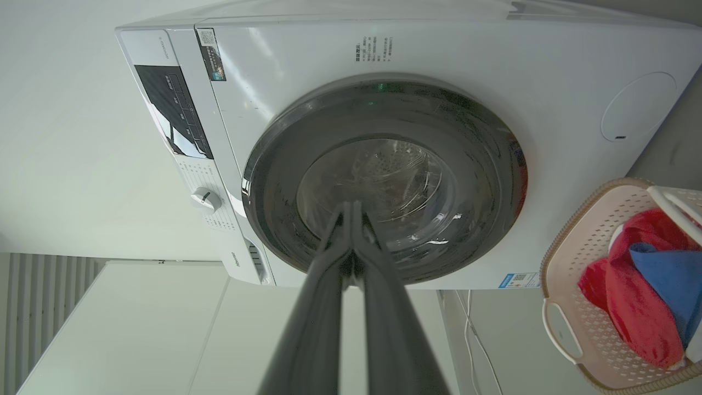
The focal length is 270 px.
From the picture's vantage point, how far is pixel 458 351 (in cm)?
122.0

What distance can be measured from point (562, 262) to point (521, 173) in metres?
0.238

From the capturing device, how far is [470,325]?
119.5cm

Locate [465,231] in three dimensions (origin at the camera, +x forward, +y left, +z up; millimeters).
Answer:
(521, -227, -71)

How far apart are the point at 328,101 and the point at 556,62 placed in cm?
30.5

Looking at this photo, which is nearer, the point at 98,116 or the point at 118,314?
the point at 98,116

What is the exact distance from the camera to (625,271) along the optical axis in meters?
0.366

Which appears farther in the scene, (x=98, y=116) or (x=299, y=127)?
(x=98, y=116)

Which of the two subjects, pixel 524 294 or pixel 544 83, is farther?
pixel 524 294

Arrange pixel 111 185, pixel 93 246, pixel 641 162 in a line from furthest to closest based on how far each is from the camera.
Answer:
1. pixel 93 246
2. pixel 111 185
3. pixel 641 162

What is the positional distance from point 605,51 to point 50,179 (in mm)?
1978

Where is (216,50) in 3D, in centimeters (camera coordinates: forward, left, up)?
(34.6, 17.1, 18.6)

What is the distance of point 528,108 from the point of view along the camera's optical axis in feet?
1.262

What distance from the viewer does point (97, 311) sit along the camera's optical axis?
1304 millimetres

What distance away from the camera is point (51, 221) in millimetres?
1400

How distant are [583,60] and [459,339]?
1262mm

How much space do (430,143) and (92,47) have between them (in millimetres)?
1163

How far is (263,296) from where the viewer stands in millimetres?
1330

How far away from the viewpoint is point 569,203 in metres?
0.503

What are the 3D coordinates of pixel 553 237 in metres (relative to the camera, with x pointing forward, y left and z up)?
(0.564, -0.435, -0.091)

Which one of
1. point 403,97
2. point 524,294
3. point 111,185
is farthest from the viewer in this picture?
point 111,185

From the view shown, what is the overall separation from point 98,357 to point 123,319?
0.578ft

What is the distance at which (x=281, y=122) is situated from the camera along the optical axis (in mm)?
359
